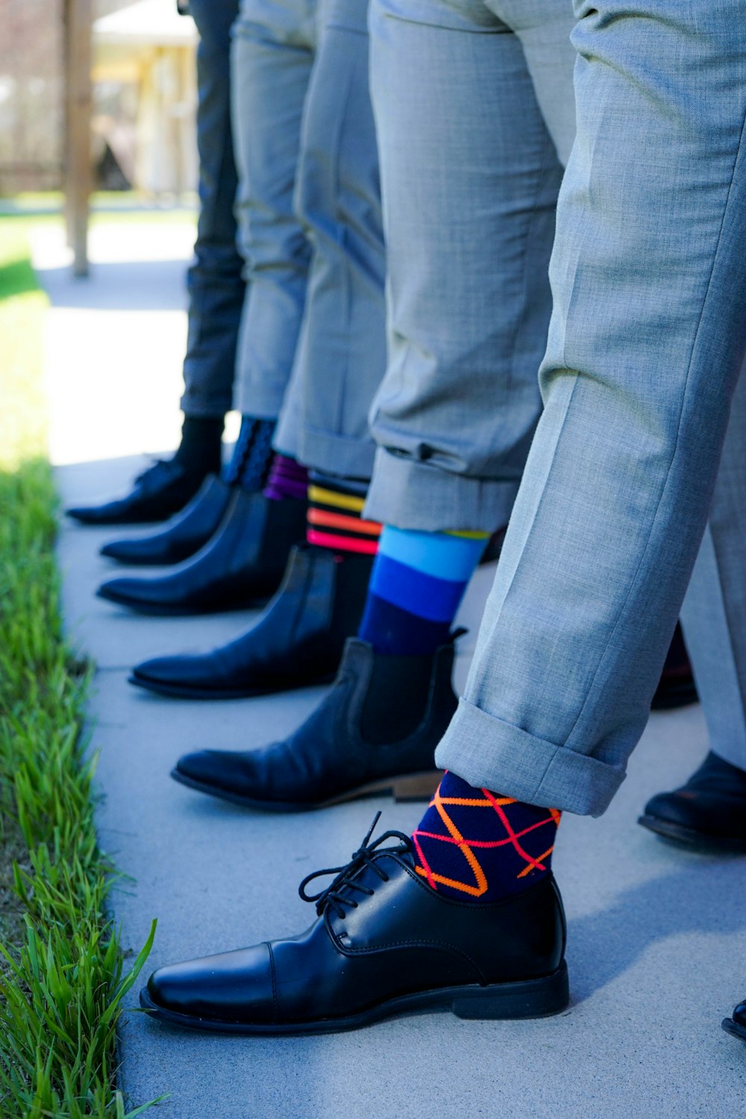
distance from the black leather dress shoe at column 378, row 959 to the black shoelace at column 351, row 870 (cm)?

around 7.2 cm

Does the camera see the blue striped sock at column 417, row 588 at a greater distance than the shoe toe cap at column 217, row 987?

yes

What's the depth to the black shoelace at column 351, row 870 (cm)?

around 135.8 cm

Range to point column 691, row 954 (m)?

around 1.427 m

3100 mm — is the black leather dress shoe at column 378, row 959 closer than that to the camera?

yes

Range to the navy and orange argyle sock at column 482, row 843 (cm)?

around 130.2 cm

